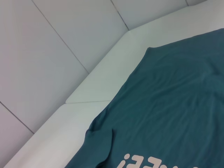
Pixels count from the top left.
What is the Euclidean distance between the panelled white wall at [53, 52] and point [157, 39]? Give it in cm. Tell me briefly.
Going straight from the panelled white wall at [53, 52] to point [157, 39] covers 45.9 centimetres.

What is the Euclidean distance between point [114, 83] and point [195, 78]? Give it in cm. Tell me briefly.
Going straight from point [114, 83] to point [195, 78] covers 32.9 centimetres.

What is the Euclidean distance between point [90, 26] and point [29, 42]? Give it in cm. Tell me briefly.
Going straight from point [90, 26] to point [29, 42] covers 32.5 centimetres.

